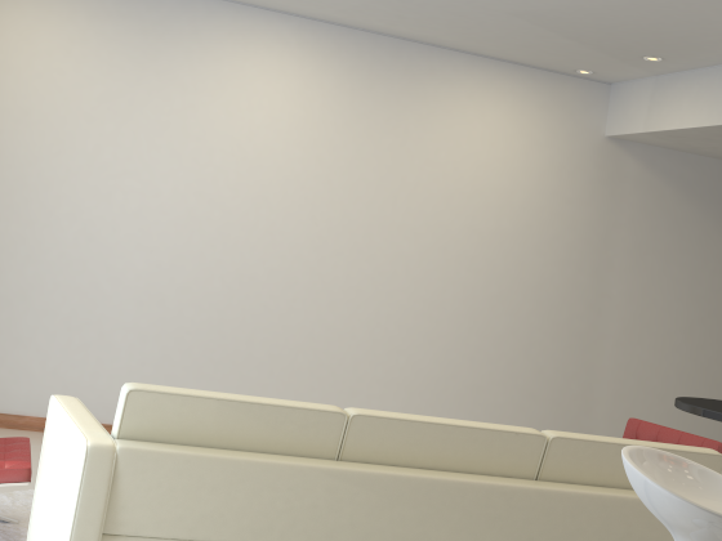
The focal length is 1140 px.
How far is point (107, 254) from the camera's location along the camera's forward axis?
7.84 meters

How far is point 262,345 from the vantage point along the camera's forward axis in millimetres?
8304

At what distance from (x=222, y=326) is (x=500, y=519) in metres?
4.28

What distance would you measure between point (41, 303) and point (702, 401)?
224 inches

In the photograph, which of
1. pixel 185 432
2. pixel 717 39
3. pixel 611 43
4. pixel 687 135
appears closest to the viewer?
pixel 185 432

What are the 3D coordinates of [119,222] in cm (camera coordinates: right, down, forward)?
(-168, -33, 785)

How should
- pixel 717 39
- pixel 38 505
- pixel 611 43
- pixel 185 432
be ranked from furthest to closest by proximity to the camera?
1. pixel 611 43
2. pixel 717 39
3. pixel 38 505
4. pixel 185 432

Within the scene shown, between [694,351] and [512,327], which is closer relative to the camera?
[512,327]

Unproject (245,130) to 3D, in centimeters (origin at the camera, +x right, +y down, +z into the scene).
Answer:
(-83, -101, 816)

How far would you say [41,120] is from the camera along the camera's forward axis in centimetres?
762

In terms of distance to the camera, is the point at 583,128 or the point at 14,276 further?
the point at 583,128

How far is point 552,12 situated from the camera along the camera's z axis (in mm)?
7211

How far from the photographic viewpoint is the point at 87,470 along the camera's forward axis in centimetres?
361

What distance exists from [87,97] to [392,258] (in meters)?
2.57

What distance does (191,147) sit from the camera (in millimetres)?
8019

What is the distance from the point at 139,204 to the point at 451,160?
2.44 meters

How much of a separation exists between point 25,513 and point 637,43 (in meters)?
4.94

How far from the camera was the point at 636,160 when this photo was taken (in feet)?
30.8

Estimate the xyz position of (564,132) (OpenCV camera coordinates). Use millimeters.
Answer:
(1605, -1104, 9147)

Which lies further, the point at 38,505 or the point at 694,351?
the point at 694,351

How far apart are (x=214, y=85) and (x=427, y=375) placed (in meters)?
2.71

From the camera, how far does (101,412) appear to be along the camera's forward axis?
7887 mm

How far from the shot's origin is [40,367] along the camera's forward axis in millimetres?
7718
